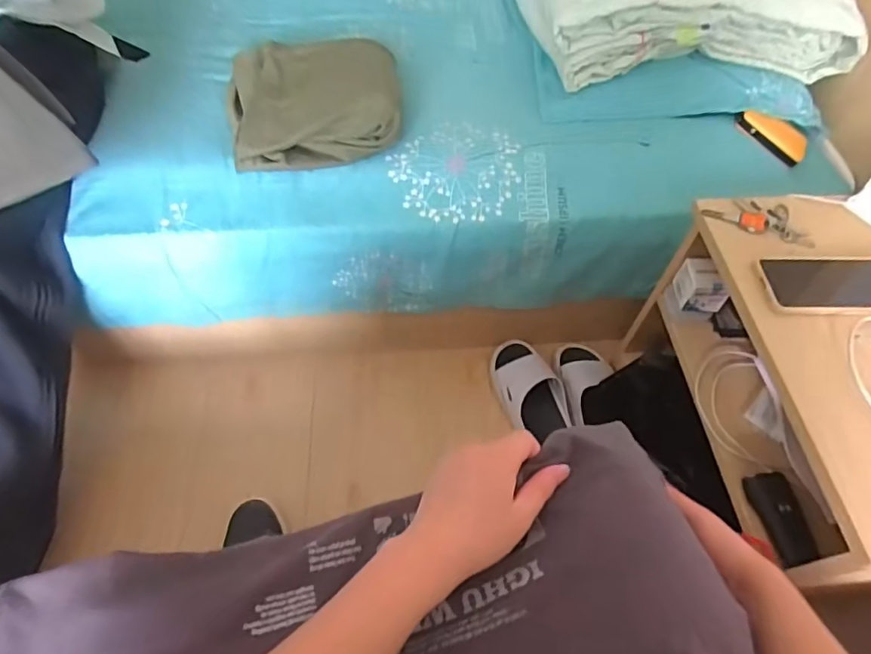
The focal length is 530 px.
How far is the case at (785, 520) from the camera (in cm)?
63.5
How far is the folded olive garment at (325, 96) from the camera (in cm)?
87.4
